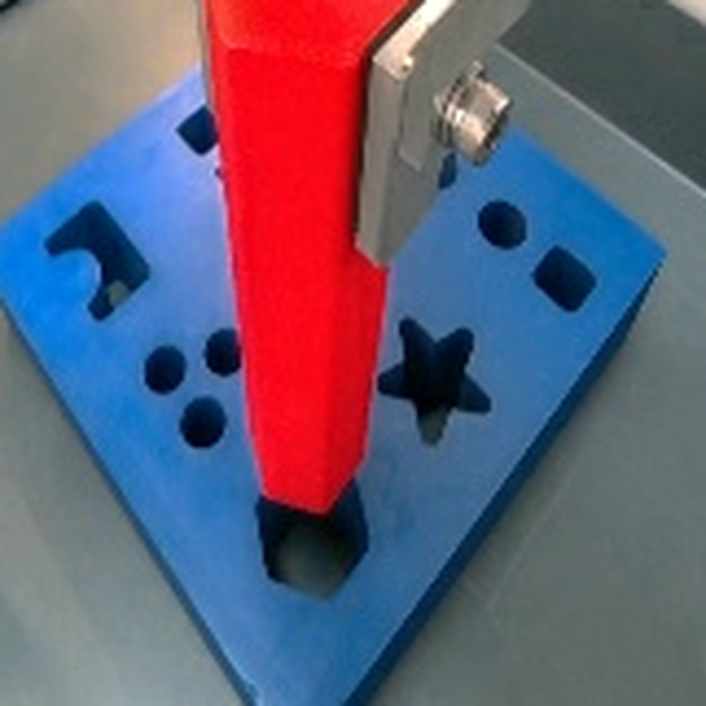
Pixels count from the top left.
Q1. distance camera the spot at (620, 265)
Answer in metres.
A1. Approximately 0.316 metres.

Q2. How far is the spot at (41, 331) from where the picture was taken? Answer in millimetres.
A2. 286 millimetres, roughly.

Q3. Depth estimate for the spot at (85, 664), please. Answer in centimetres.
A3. It's roughly 28.0 centimetres from the lens.

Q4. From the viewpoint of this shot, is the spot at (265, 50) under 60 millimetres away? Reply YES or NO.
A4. NO

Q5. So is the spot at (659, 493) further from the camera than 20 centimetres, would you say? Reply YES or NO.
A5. YES

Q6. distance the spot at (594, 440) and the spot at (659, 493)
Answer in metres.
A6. Best guess: 0.031 metres.

